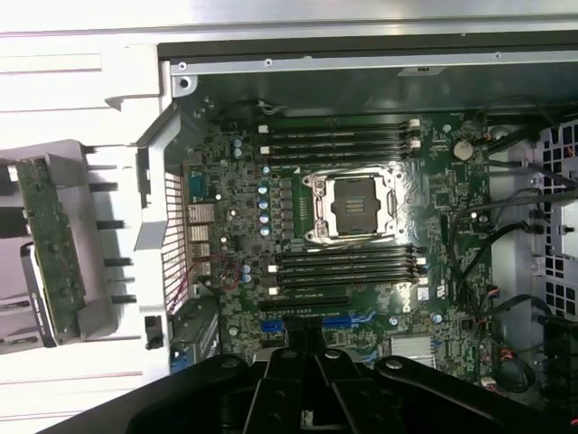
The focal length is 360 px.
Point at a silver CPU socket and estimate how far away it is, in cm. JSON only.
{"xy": [355, 203], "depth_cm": 36.1}
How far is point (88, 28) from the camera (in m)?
0.37
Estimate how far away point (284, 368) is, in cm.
9.9
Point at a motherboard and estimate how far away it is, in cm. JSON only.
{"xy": [236, 181], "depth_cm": 35.9}
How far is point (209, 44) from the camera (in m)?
0.20
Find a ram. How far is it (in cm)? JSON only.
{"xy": [50, 245], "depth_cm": 30.8}
